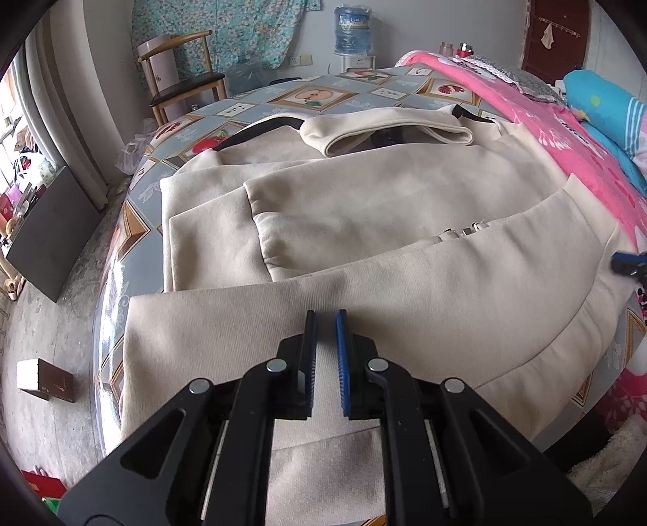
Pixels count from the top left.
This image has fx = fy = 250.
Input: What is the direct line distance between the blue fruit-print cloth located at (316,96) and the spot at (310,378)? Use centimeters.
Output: 45.9 cm.
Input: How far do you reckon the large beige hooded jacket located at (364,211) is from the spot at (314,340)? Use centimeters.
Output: 11.6 cm.
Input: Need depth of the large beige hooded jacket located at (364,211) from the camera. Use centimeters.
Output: 18.8 cm.
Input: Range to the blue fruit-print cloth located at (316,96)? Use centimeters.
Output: 39.0 cm.
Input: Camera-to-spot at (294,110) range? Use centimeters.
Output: 35.1 cm.
